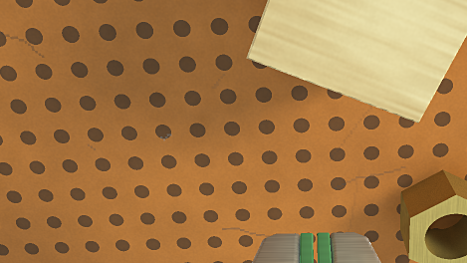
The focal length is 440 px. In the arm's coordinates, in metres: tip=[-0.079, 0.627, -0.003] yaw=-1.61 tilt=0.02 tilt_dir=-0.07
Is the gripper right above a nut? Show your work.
Nut: at (456, 237)
Going straight down, the gripper lands at: (311, 122)
Gap right in the picture: about 0.045 m
Gap up in the picture: about -0.039 m
Picture right, in the arm's axes = (cos(yaw), sin(yaw)) = (cos(-1.61), sin(-1.61)) = (-0.039, -0.999)
Picture up, in the arm's axes = (-sin(yaw), cos(yaw)) = (0.999, -0.039)
Move = gap right * picture right + gap up * picture up = 0.045 * (-0.039, -0.999) + (-0.039) * (0.999, -0.039) = (-0.041, -0.043) m
Goal = tip + move = (-0.079, 0.627) + (-0.041, -0.043) = (-0.120, 0.584) m
Distance to move = sqrt((-0.041)^2 + (-0.043)^2) = 0.059 m
Lined up (within 0.02 m)? 0.059 >= 0.02, so no
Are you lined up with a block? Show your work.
Block: at (376, 1)
Going straight down, the gripper lands at: (311, 122)
Gap right in the picture: about 0.012 m
Gap up in the picture: about 0.044 m
Picture right, in the arm's axes = (cos(yaw), sin(yaw)) = (cos(-1.61), sin(-1.61)) = (-0.039, -0.999)
Picture up, in the arm's axes = (-sin(yaw), cos(yaw)) = (0.999, -0.039)
Move = gap right * picture right + gap up * picture up = 0.012 * (-0.039, -0.999) + 0.044 * (0.999, -0.039) = (0.043, -0.014) m
Goal = tip + move = (-0.079, 0.627) + (0.043, -0.014) = (-0.036, 0.613) m
Distance to move = sqrt(0.043^2 + (-0.014)^2) = 0.045 m
Lined up (within 0.02 m)? 0.045 >= 0.02, so no
